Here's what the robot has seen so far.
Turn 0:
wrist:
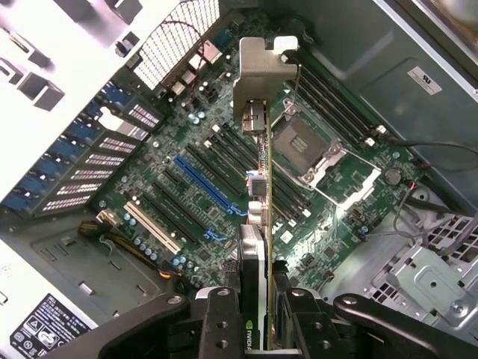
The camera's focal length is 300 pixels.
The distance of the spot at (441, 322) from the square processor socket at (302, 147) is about 236 mm.
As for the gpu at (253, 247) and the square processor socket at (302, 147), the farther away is the square processor socket.
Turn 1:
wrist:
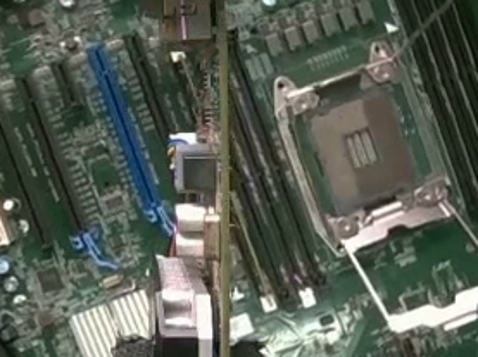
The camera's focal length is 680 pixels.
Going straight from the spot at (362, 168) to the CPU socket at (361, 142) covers 14 mm.
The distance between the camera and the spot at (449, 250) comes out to 391 mm.
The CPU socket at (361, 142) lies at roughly 378 mm from the camera.
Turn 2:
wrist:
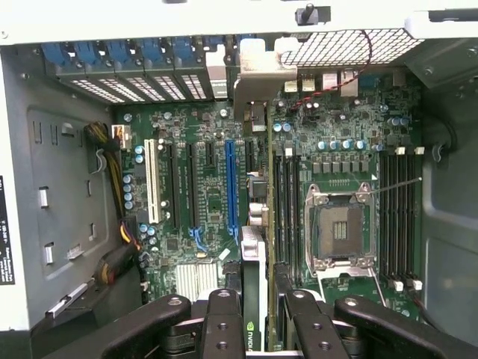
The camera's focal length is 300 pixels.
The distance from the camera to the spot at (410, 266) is 321 mm.
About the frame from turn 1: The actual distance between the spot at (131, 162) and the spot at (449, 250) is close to 181 mm.
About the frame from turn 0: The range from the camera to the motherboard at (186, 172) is 359 mm.
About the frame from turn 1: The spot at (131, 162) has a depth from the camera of 354 mm.
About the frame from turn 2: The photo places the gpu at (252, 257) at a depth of 136 mm.
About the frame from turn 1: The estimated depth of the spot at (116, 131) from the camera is 351 mm.
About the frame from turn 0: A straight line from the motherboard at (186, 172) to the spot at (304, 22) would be 218 mm long.
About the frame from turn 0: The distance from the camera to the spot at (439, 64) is 220 mm.
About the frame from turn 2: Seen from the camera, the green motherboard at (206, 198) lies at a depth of 314 mm.
